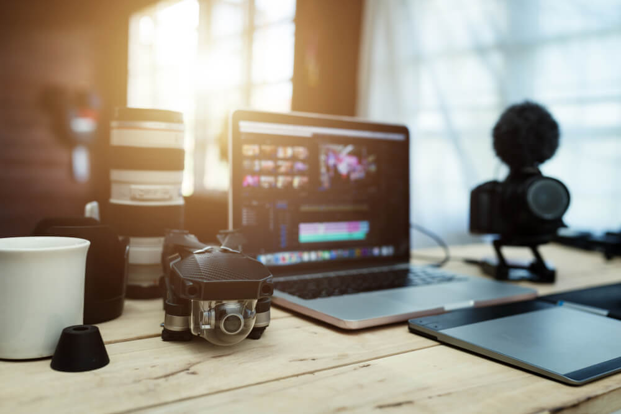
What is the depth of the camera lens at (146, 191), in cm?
67.9
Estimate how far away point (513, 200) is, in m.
0.913
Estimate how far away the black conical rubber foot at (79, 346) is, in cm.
43.9
